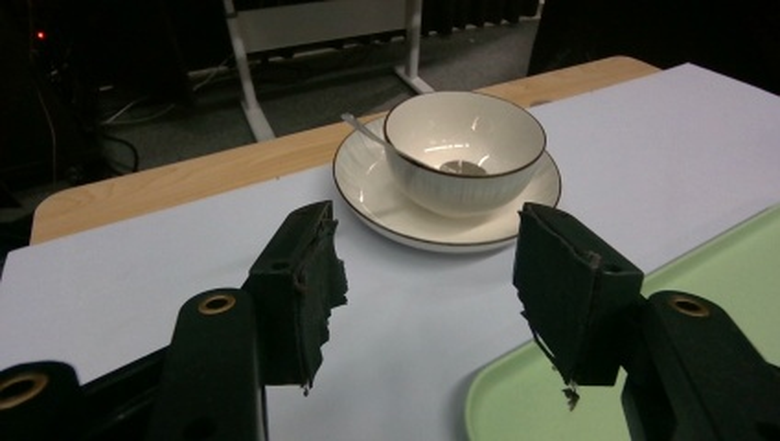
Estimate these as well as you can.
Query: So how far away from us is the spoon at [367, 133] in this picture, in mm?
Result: 345 mm
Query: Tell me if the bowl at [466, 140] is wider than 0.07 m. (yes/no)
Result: yes
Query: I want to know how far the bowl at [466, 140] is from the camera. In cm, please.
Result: 32.7 cm
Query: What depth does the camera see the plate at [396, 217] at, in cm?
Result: 30.8 cm
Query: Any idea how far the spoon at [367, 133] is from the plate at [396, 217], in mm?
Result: 86 mm
